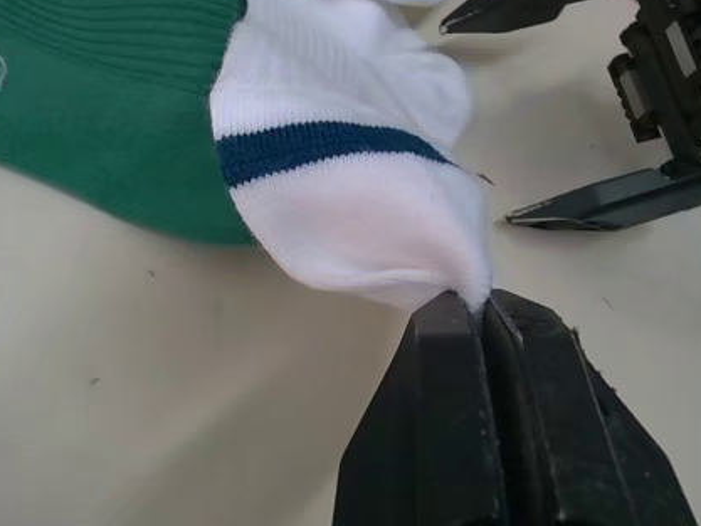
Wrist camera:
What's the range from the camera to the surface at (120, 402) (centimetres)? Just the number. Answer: 14.6
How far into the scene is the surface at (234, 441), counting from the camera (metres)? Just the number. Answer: 0.151
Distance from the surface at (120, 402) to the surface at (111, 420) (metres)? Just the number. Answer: 0.004
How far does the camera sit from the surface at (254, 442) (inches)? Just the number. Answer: 6.0
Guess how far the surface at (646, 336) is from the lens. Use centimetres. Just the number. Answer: 21.6
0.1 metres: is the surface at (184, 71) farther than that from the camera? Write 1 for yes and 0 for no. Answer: 1
